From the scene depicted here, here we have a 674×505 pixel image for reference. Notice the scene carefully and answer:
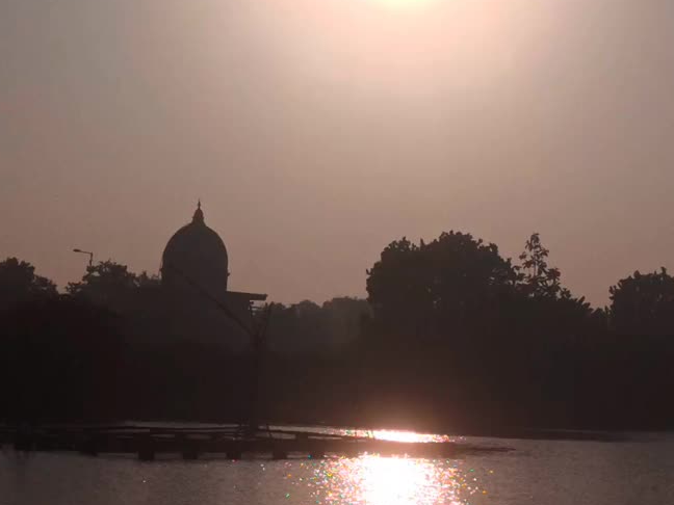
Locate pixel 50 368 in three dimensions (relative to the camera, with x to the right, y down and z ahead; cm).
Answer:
(-1715, 696, 7912)

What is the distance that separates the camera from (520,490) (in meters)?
45.2

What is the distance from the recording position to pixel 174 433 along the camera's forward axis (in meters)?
64.7

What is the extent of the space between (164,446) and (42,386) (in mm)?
24350

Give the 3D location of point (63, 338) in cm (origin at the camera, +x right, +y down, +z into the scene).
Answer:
(-1638, 516, 7929)

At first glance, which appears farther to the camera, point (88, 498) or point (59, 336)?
point (59, 336)

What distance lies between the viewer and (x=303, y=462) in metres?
57.5

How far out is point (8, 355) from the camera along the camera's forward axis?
252 feet

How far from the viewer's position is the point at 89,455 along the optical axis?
2256 inches

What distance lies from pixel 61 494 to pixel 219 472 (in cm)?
1230

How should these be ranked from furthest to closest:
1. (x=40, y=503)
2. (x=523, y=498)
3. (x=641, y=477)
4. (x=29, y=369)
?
1. (x=29, y=369)
2. (x=641, y=477)
3. (x=523, y=498)
4. (x=40, y=503)

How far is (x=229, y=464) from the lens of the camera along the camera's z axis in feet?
182

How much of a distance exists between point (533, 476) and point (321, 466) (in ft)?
30.3

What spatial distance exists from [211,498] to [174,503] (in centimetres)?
213

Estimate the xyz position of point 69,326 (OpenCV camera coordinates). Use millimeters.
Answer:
(-16196, 4511, 79906)

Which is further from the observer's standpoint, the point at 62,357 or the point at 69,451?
the point at 62,357

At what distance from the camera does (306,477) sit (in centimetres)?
4891

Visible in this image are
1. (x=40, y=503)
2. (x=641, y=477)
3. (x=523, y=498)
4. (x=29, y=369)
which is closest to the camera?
(x=40, y=503)

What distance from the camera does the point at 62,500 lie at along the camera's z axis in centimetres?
3731

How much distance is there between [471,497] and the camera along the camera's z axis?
139ft

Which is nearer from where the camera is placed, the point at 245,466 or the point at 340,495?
the point at 340,495

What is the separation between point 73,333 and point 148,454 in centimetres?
2609

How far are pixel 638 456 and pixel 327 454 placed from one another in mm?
17026
